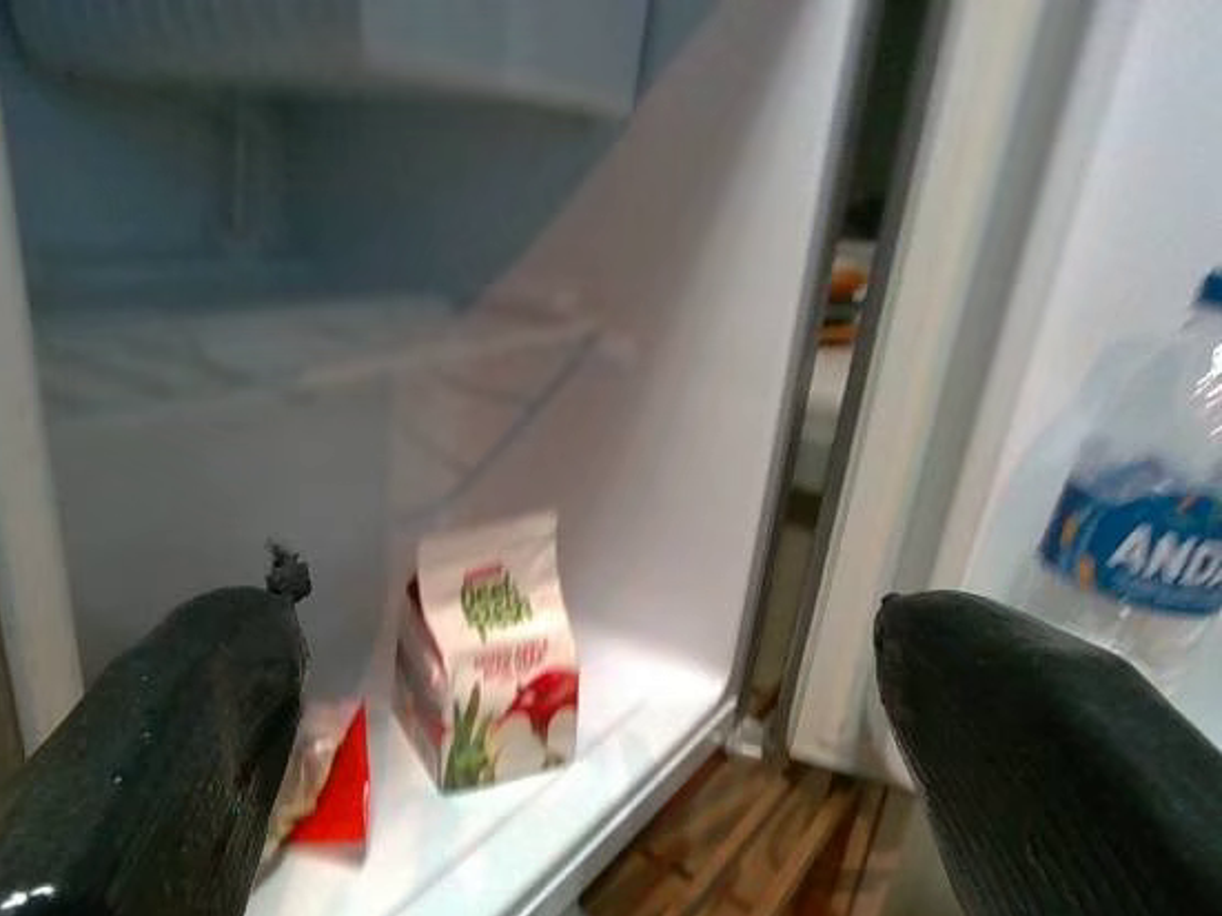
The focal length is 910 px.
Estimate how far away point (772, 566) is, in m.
0.480
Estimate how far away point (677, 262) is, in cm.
45.8
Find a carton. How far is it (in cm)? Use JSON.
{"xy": [491, 648], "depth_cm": 38.6}
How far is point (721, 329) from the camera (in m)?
0.457
